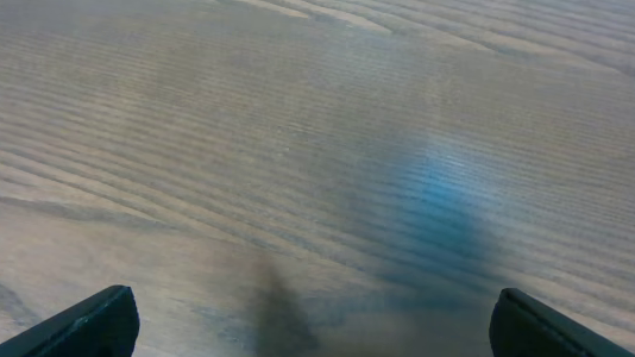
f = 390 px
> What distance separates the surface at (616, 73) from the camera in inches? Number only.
10.4
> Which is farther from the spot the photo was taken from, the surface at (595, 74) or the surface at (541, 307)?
surface at (595, 74)
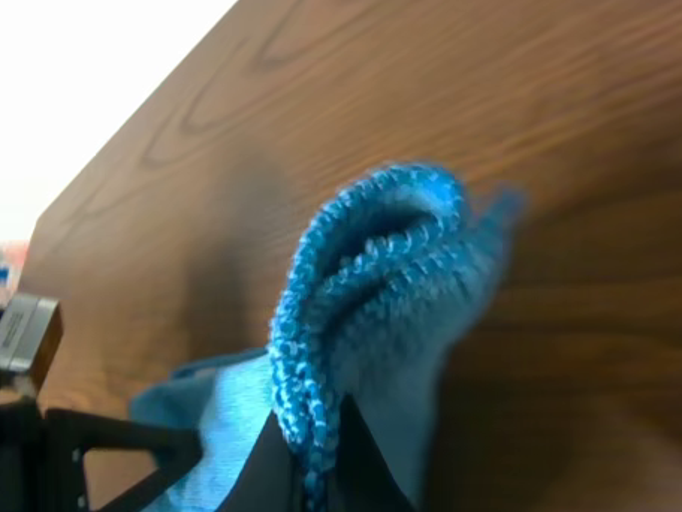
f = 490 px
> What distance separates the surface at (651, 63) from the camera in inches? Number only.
6.0
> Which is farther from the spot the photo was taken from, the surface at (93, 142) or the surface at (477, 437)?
surface at (93, 142)
